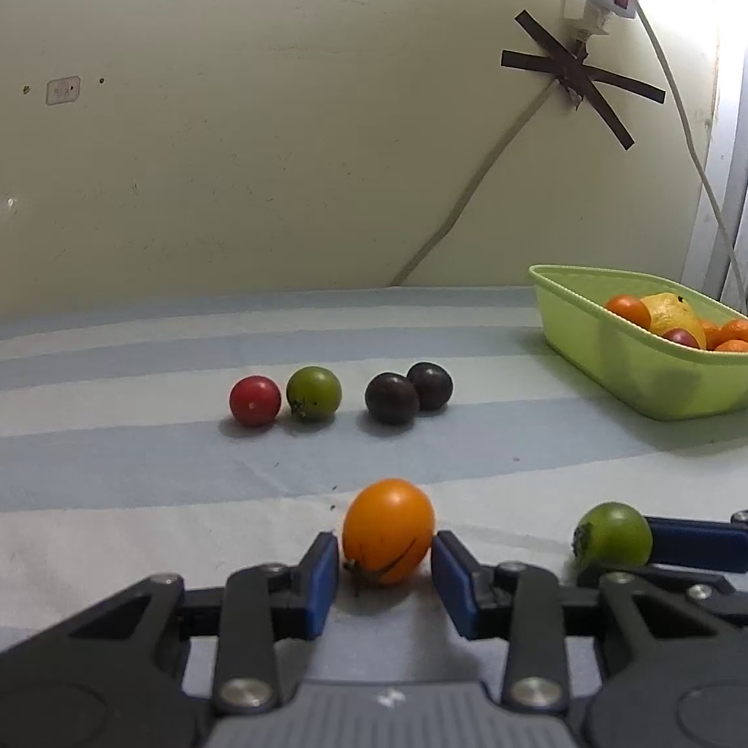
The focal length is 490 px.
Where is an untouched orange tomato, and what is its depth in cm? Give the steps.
Position in the image: (387, 533)
Edges: (388, 479), (388, 584)
Span in pixels = 584 - 479 = 105 px
Physical span: about 3.4 cm
Distance from the camera = focal length * physical span / span in pixels = 490 * 3.4 / 105 = 15.9 cm
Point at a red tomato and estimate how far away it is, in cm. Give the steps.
Position in the image: (255, 399)
Edges: (229, 401), (280, 401)
Span in pixels = 280 - 229 = 51 px
Physical span: about 2.5 cm
Distance from the camera = focal length * physical span / span in pixels = 490 * 2.5 / 51 = 24.0 cm
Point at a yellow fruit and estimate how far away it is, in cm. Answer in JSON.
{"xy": [669, 312], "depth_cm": 27.5}
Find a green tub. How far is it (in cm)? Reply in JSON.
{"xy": [666, 381], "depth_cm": 24.7}
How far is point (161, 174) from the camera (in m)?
0.36
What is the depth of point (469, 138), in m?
0.42
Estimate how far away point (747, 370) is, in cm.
24.6
